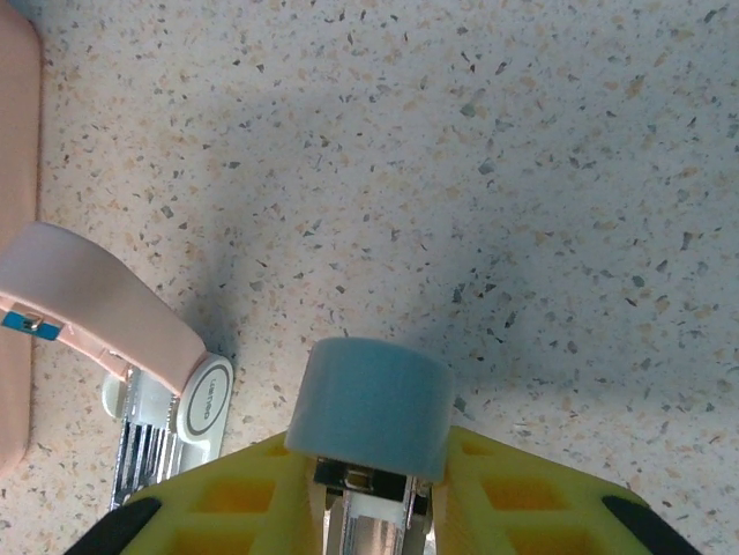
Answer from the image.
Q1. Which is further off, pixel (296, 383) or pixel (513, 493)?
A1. Pixel (296, 383)

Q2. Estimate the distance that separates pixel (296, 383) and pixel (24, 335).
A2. Around 10.0 centimetres

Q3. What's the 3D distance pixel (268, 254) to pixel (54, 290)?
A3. Around 6.8 centimetres

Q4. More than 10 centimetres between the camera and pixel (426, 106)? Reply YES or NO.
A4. YES

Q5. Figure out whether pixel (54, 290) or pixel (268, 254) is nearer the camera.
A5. Pixel (54, 290)

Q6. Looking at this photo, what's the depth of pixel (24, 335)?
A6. Around 15.6 centimetres

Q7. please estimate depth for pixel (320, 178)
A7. Around 13.8 centimetres

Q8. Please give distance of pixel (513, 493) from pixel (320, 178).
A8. Around 10.0 centimetres

